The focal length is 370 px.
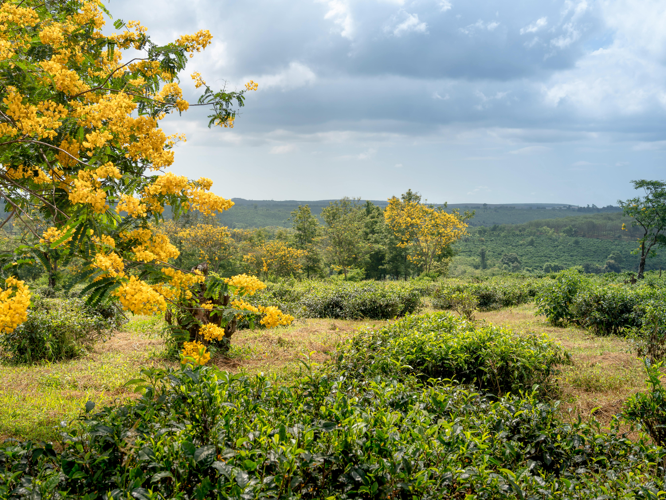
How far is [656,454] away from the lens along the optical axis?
262cm

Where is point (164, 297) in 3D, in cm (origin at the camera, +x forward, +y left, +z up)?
(275, 125, -35)

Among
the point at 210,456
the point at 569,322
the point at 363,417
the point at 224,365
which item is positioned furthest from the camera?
the point at 569,322

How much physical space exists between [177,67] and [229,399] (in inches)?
149

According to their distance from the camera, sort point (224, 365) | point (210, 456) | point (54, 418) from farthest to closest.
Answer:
point (224, 365)
point (54, 418)
point (210, 456)

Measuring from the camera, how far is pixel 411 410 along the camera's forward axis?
8.23ft

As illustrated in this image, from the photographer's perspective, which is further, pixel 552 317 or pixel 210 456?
pixel 552 317

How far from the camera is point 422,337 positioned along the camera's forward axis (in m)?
4.74

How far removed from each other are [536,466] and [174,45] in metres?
5.18

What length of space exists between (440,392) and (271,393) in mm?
1399

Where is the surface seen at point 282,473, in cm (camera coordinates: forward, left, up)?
(164, 23, -99)

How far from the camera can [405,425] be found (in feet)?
7.13

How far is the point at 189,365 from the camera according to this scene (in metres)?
2.51

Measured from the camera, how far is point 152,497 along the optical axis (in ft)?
4.84

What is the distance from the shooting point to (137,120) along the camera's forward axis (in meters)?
3.18

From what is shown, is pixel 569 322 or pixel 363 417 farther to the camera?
pixel 569 322

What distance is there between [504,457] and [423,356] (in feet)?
7.10

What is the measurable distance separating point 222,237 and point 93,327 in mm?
18571

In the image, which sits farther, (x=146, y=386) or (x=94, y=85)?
(x=94, y=85)

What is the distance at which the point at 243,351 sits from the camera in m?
6.68

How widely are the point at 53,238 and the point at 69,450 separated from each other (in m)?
1.41

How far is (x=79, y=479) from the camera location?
1.70 m

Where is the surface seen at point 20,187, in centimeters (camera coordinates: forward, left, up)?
(296, 251, 50)
